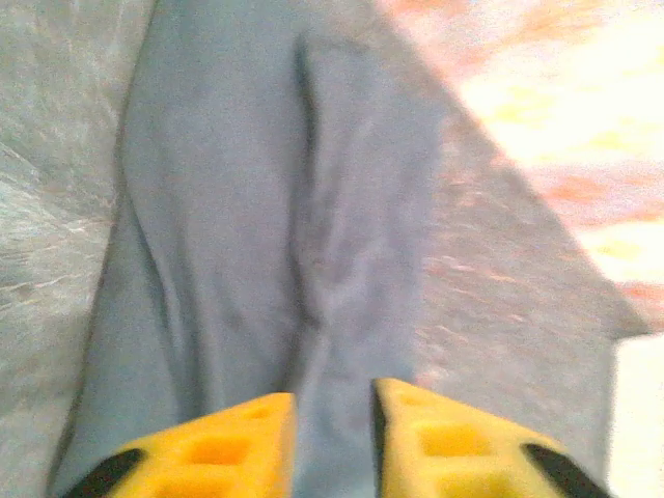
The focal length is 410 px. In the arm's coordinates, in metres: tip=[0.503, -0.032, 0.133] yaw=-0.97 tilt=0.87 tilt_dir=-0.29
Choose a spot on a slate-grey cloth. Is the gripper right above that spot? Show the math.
Slate-grey cloth: at (280, 158)
Going straight down, the gripper lands at: (151, 338)
Gap right in the image ~ 0.073 m
Gap up in the image ~ 0.096 m
Image right, in the arm's axes = (cos(yaw), sin(yaw)) = (cos(-0.97), sin(-0.97)) = (0.565, -0.825)
Image up, in the arm's axes = (-sin(yaw), cos(yaw)) = (0.825, 0.565)
Move = gap right * image right + gap up * image up = 0.073 * (0.565, -0.825) + 0.096 * (0.825, 0.565) = (0.120, -0.006) m
Goal = tip + move = (0.503, -0.032) + (0.120, -0.006) = (0.623, -0.038) m
Distance to move = sqrt(0.120**2 + (-0.006)**2) = 0.120 m
Lined up (within 0.02 m)? 0.120 >= 0.02, so no
